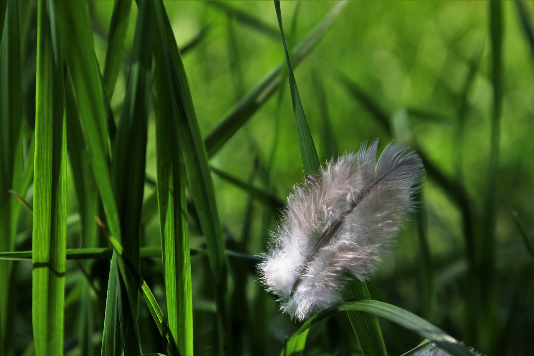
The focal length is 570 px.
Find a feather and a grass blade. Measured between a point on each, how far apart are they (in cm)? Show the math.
Feather: at (340, 226), depth ≈ 13.7 cm
Grass blade: at (172, 220), depth ≈ 14.6 cm
Offset across the image ≈ 4.2 cm
Depth offset = 14.6 - 13.7 = 0.9 cm
Total distance = √(offset across the image² + depth offset²) = √(4.2² + 0.9²) = 4.3 cm
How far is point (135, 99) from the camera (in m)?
0.148
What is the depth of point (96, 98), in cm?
13.9
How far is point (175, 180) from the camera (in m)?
0.146
